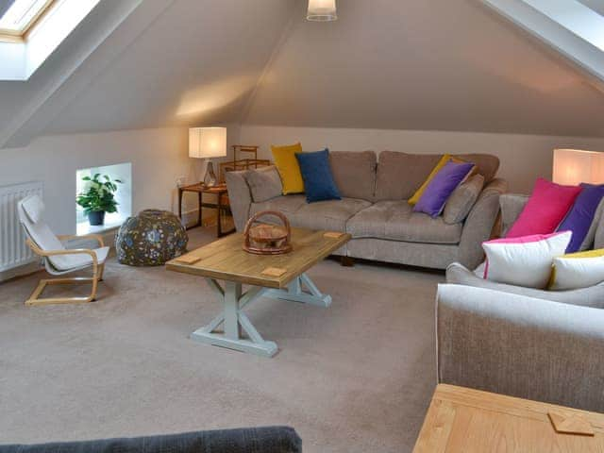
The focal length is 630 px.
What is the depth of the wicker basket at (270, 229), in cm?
385.7
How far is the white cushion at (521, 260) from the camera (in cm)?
277.5
